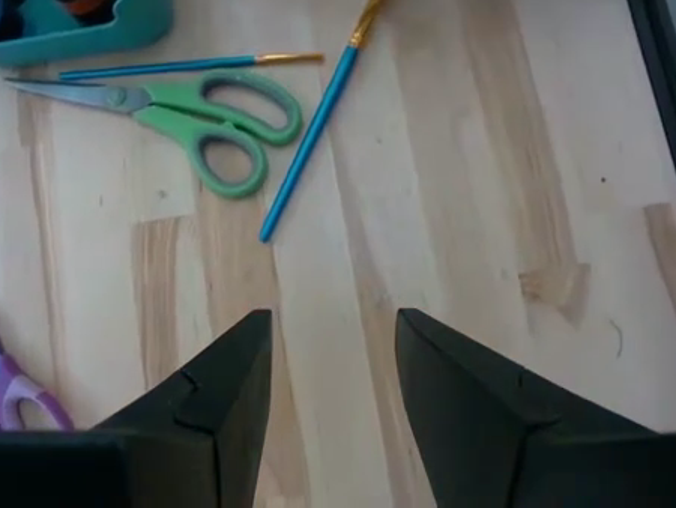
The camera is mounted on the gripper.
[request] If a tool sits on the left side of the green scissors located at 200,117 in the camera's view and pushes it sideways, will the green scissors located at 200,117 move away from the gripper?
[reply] no
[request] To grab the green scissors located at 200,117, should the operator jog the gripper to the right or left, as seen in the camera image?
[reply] left
